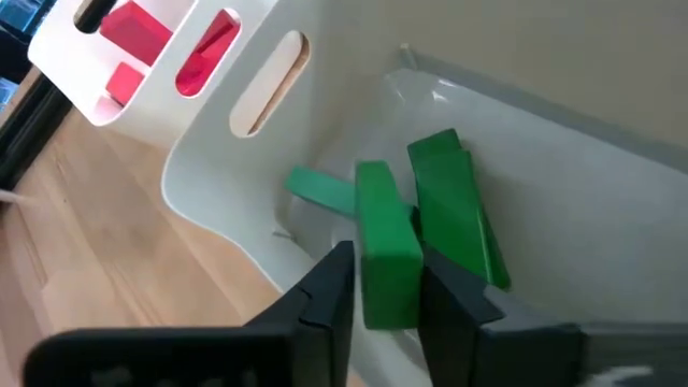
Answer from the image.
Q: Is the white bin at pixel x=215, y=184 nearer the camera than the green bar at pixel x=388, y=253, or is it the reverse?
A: the green bar
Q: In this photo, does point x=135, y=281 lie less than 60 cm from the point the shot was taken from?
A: yes
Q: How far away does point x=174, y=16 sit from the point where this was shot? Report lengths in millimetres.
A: 340 mm
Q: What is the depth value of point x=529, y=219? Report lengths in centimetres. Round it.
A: 15 cm
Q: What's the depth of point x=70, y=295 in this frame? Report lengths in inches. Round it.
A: 11 in
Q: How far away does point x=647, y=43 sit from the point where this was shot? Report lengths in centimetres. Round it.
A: 12 cm
